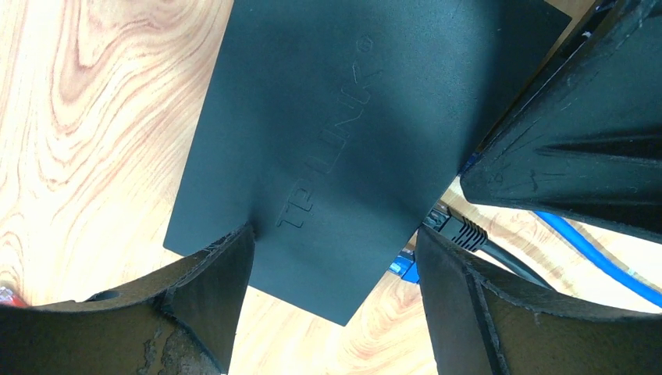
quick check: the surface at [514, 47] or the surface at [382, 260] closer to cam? Should be the surface at [514, 47].
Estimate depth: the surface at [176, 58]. I'd estimate 14.6 centimeters.
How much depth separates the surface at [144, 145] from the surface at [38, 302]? I'd say 6.3 centimeters.
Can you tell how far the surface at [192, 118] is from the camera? I'd estimate 15.8 centimeters.
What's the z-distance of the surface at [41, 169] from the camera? 17.9 centimeters, roughly.
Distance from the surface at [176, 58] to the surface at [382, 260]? That's roughly 12.6 centimeters.
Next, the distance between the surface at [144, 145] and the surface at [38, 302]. Best guess: 16.0 centimeters.
